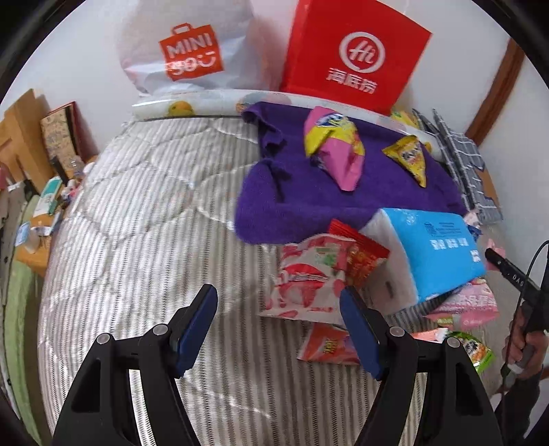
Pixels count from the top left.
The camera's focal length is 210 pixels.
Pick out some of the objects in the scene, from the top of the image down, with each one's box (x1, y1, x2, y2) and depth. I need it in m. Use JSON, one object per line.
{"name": "purple towel", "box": [235, 102, 466, 244], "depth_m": 0.216}
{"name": "pink snack bag", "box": [304, 106, 365, 191], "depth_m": 0.212}
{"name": "plaid fabric", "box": [412, 109, 474, 211], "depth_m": 0.412}
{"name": "yellow snack bag", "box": [390, 109, 419, 129], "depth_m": 0.383}
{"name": "yellow snack bag", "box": [383, 135, 426, 188], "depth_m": 0.284}
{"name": "blue tissue pack", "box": [360, 208, 486, 314], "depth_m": 0.144}
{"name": "red snack bag", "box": [328, 219, 390, 288], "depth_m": 0.158}
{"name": "pink snack bag", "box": [260, 234, 355, 325], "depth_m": 0.138}
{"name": "red snack bag", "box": [297, 323, 360, 365], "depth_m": 0.139}

